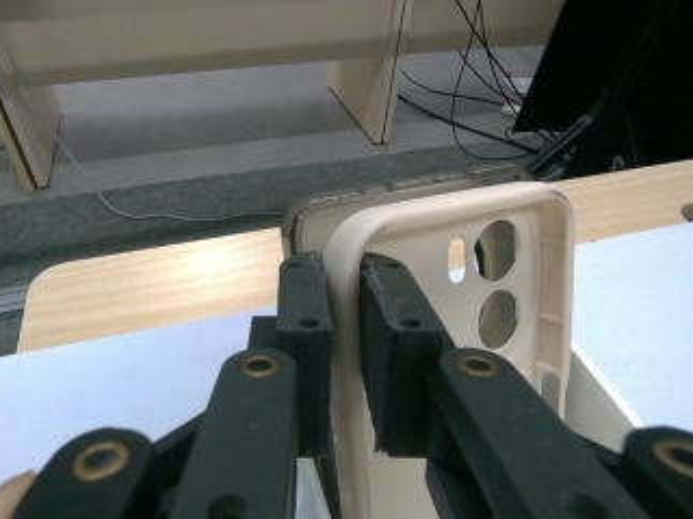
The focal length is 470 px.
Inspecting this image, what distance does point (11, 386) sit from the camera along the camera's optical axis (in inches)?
8.92

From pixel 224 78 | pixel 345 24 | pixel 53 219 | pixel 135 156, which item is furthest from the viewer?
pixel 224 78

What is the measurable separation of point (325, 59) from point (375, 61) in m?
0.219

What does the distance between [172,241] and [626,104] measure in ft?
4.231

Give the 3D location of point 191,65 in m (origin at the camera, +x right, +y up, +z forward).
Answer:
(-0.469, 0.587, 1.374)

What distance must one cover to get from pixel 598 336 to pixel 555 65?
1.305 meters

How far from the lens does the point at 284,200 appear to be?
4.889ft

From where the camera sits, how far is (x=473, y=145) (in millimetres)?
1834

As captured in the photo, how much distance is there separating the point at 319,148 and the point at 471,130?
24.61 inches

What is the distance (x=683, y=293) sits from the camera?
0.331m

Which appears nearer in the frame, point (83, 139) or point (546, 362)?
point (546, 362)

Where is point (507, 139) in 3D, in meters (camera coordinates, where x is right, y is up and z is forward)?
(0.607, 0.457, 1.850)

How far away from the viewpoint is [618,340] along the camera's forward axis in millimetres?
295

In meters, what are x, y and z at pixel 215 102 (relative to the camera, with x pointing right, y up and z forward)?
(-0.565, 0.676, 1.967)

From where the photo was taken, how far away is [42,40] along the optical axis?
1179 mm

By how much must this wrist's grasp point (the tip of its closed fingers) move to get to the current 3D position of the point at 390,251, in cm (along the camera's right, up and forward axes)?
(1.0, 0.8, -1.3)

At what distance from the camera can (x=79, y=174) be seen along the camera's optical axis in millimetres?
1506

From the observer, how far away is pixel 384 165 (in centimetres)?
168.4

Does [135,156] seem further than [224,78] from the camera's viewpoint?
No

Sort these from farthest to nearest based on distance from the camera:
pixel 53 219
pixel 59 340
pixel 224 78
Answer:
1. pixel 224 78
2. pixel 53 219
3. pixel 59 340

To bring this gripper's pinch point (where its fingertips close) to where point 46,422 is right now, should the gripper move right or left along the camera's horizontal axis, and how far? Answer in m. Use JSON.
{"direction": "left", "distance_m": 0.146}

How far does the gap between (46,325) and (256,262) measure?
145 mm

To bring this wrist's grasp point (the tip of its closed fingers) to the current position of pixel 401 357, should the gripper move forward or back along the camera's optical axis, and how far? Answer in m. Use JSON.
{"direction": "back", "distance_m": 0.037}

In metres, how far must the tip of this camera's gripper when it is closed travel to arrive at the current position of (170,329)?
0.189

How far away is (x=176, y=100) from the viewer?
1965 millimetres

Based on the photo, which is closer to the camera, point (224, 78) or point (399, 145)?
point (399, 145)

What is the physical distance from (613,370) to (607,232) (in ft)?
0.555
